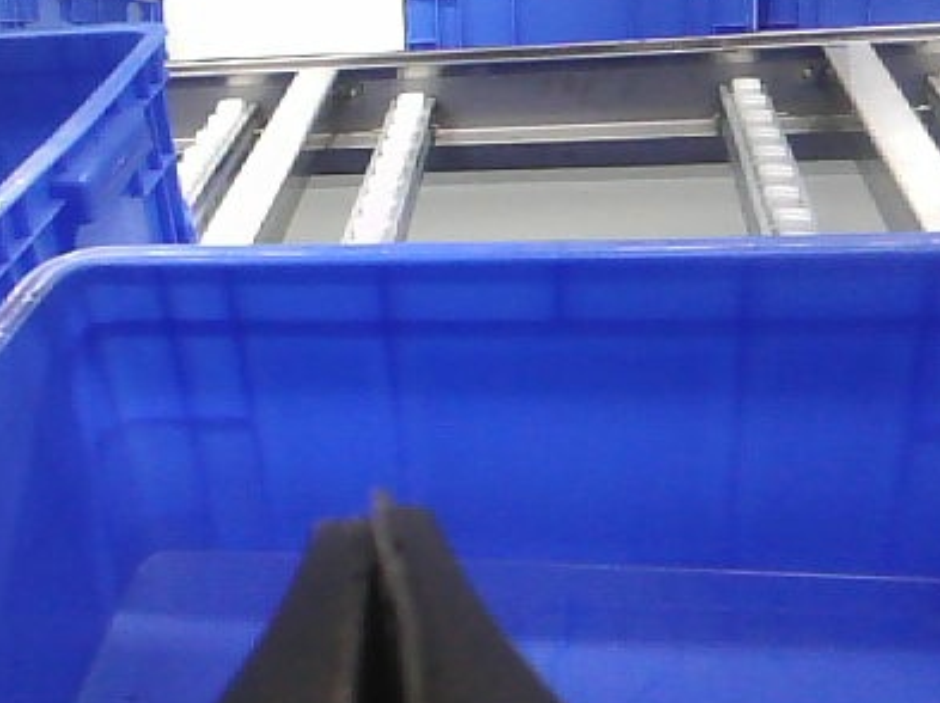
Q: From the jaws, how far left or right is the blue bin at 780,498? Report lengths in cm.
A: Right: 17.3cm
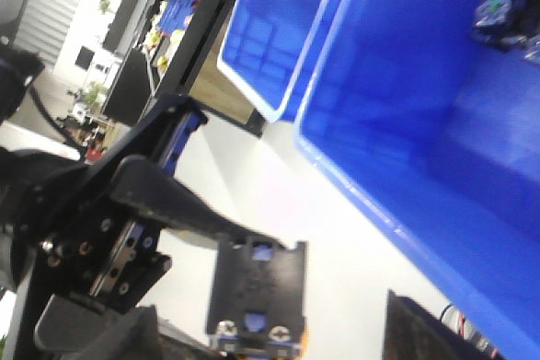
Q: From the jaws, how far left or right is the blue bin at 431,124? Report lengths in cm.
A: Right: 17.7cm
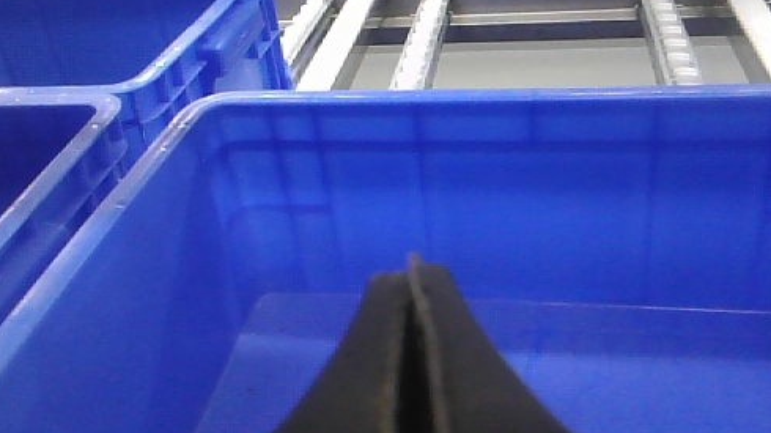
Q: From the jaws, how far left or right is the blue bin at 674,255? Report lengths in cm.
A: Right: 17.0cm
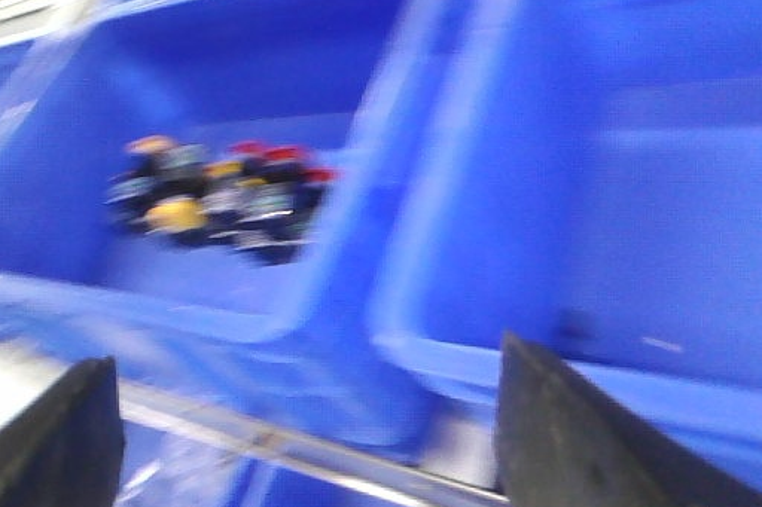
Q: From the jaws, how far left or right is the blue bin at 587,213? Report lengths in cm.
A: Right: 18.4cm
